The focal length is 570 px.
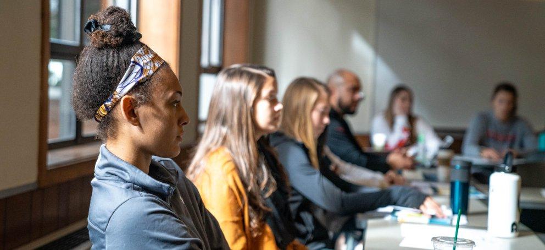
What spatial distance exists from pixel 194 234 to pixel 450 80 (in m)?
5.71

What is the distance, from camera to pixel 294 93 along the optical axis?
9.00ft

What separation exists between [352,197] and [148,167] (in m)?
1.31

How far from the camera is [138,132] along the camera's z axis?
1133mm

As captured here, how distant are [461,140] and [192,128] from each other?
364 centimetres

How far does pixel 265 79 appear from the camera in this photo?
2068 mm

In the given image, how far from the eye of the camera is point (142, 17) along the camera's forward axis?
342cm

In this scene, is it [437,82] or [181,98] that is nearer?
[181,98]

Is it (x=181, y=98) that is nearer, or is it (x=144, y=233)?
(x=144, y=233)

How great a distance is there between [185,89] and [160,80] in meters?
2.47

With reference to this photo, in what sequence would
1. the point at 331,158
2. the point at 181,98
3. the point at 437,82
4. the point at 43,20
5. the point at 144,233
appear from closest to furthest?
1. the point at 144,233
2. the point at 181,98
3. the point at 43,20
4. the point at 331,158
5. the point at 437,82

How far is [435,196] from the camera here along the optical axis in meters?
2.79

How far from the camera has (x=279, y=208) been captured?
2121mm

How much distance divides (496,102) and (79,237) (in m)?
3.80

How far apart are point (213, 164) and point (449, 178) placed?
198cm

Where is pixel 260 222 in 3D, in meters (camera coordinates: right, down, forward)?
(-0.04, 0.33, 1.95)

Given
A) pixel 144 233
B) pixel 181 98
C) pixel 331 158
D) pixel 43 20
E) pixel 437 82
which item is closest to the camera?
pixel 144 233

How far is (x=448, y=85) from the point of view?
6402mm

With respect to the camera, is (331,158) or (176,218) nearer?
(176,218)

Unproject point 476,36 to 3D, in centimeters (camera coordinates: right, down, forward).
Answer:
(226, -98, 634)

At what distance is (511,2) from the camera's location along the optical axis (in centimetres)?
627

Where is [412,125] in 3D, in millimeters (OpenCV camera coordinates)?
(1287, 3, 5273)

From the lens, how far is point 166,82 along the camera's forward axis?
1.15 m
